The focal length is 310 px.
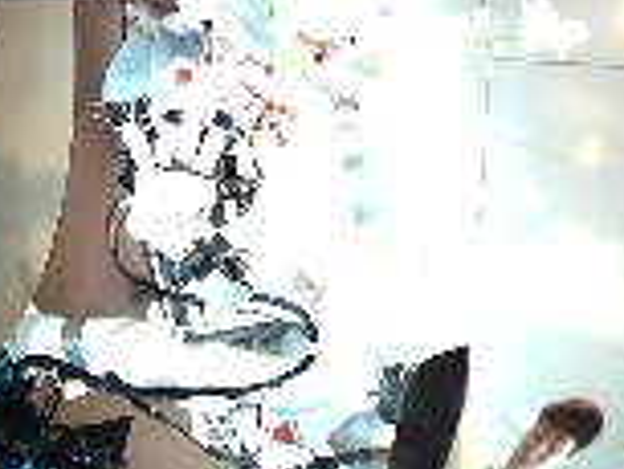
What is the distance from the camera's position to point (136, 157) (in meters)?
0.308

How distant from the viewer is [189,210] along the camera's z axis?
330 mm

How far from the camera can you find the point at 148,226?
0.323 meters

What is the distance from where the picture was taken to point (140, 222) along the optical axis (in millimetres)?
322

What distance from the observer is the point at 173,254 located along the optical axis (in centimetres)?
32.8

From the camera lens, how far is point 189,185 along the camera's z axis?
32.7 cm

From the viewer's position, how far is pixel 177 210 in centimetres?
32.7

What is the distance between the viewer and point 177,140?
1.029 feet
